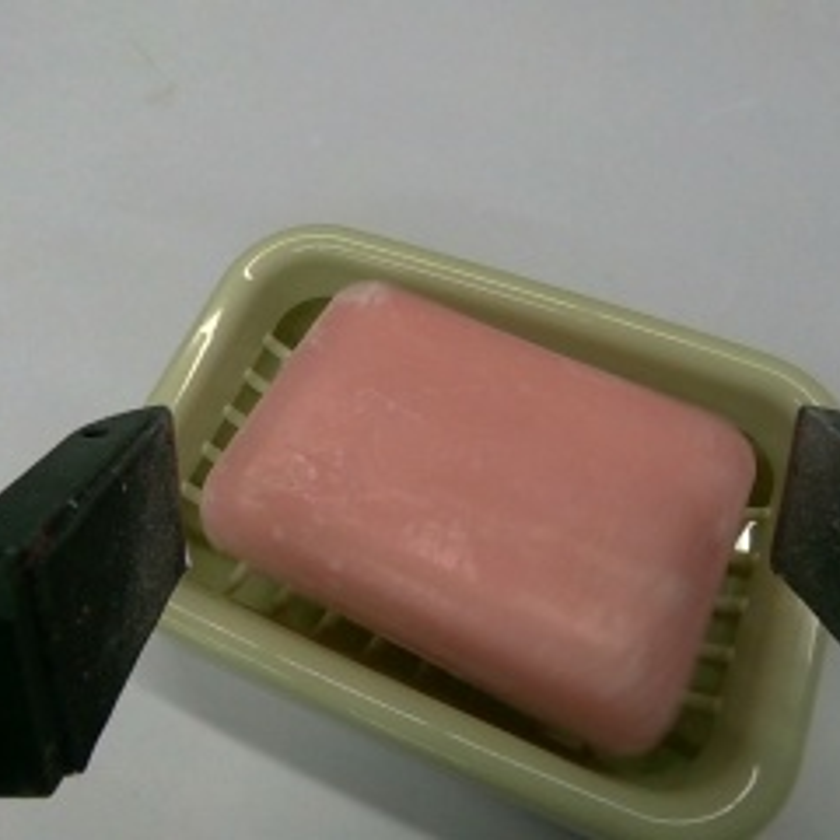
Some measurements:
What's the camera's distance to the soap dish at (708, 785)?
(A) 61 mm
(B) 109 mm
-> B
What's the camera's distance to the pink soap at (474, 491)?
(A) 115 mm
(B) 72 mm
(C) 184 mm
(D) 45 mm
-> A
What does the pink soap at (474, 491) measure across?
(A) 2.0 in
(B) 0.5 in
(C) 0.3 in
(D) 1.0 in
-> A
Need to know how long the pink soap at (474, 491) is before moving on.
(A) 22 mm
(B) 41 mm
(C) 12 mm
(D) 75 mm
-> D
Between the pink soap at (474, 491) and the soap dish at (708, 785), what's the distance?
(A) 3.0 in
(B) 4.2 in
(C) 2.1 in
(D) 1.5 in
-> C
